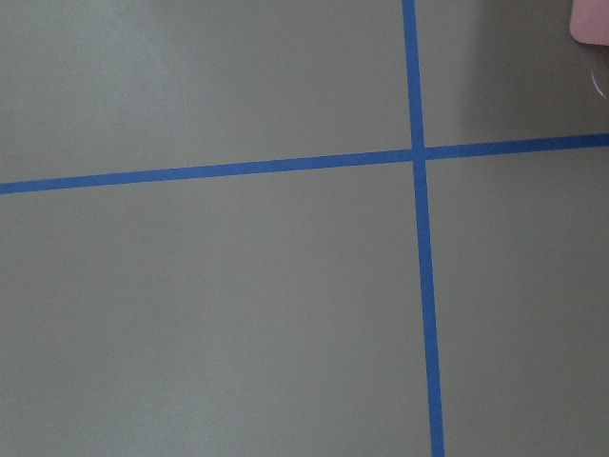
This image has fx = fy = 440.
In camera coordinates, the surface at <207, 384> has a depth of 37.3 cm.
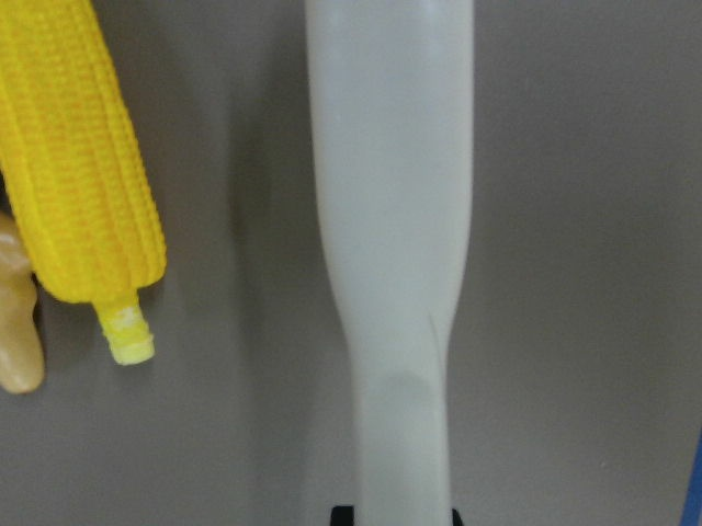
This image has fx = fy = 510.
In camera coordinates, the surface at <638, 111> has a depth of 23.2 cm.
